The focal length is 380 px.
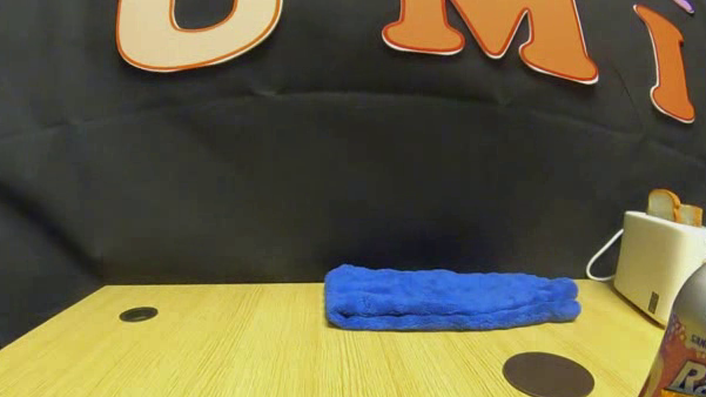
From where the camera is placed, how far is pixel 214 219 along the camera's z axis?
56.8 centimetres

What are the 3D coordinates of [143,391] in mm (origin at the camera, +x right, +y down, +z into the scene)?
(-185, 186, 252)

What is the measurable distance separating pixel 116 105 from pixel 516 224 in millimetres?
679

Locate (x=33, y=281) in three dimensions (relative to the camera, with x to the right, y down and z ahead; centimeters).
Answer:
(-57.5, 12.9, 48.7)

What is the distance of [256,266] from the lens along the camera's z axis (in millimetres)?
589

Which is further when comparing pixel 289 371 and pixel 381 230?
pixel 381 230

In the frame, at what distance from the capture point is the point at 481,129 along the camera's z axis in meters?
0.550

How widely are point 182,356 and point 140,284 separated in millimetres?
307

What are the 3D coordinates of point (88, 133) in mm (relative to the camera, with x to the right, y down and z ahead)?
(-419, -155, 509)

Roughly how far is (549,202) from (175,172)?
0.601 metres

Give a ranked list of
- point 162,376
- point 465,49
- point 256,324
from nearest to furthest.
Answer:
point 162,376
point 256,324
point 465,49

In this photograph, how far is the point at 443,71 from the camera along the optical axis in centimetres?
53.0

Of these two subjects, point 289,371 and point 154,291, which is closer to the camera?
point 289,371

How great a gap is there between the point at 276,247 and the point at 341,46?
37.1 cm

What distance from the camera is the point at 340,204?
573 mm

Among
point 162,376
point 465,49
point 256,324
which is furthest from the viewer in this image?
point 465,49

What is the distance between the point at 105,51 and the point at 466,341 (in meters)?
0.731

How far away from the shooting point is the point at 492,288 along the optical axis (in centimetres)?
49.9

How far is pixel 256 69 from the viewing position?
0.529 m

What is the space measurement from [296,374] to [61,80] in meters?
0.646

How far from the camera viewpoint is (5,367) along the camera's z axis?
0.237m

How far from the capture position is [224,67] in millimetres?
526
